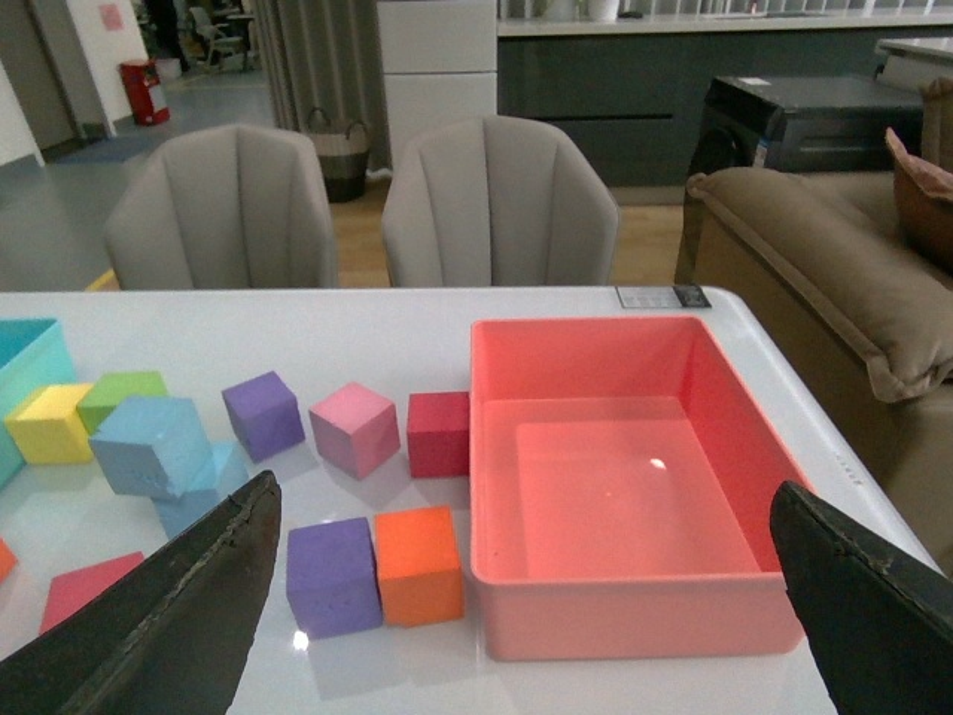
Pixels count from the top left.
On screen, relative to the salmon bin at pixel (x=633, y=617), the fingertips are higher.
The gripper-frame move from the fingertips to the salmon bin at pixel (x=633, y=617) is 9.5 cm right, 27.0 cm down and 17.8 cm forward.
